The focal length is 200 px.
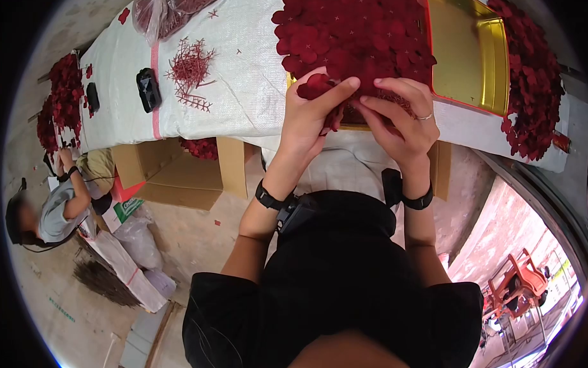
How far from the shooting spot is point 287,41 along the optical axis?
0.24 meters

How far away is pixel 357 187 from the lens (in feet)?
1.23

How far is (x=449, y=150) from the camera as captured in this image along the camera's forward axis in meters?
0.54

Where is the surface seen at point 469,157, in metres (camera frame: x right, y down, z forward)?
(1.125, -0.174, 0.874)

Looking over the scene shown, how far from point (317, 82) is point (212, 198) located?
62.3 centimetres

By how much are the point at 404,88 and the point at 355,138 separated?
20.8cm

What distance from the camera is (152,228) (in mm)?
1518

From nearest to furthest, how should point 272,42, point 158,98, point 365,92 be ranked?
point 365,92 → point 272,42 → point 158,98

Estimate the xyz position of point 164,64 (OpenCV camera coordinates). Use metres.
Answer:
(-0.300, -0.272, 0.315)

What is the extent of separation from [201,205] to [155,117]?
369 mm

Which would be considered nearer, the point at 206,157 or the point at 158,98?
the point at 158,98

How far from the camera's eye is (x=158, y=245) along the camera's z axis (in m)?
1.60

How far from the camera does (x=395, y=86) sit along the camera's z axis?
0.507ft

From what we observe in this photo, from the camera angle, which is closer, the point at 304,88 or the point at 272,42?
the point at 304,88

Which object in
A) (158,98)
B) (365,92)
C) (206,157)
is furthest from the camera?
(206,157)

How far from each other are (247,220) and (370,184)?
0.25 m

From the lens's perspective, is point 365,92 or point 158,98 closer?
point 365,92

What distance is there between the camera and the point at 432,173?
2.272 ft

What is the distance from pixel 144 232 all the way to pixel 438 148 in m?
2.16

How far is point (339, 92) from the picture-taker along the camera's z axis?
185 mm

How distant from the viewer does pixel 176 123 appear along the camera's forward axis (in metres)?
0.37

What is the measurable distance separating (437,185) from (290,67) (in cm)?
76.4

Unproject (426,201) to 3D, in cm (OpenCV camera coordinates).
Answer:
(21.3, 2.8, 26.5)
